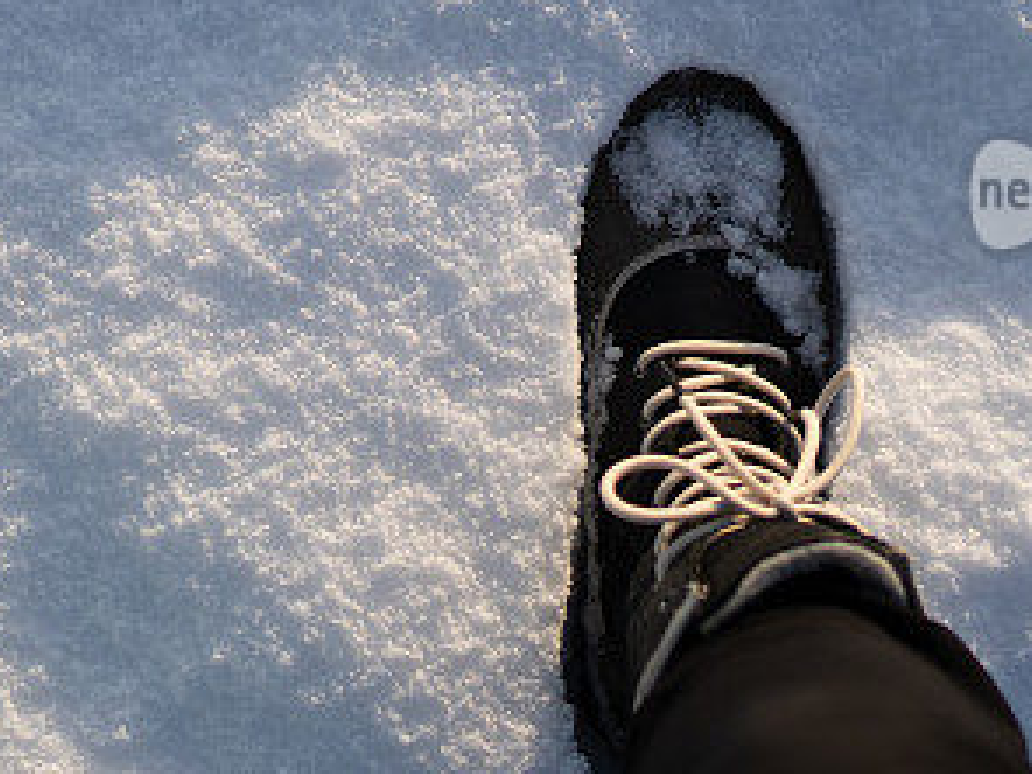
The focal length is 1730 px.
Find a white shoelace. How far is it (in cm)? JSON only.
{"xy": [722, 457], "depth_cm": 68.6}
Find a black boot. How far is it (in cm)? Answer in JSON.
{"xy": [701, 401], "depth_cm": 71.0}
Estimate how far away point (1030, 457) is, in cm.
70.5
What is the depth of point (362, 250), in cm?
72.0
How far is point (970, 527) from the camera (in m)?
0.70
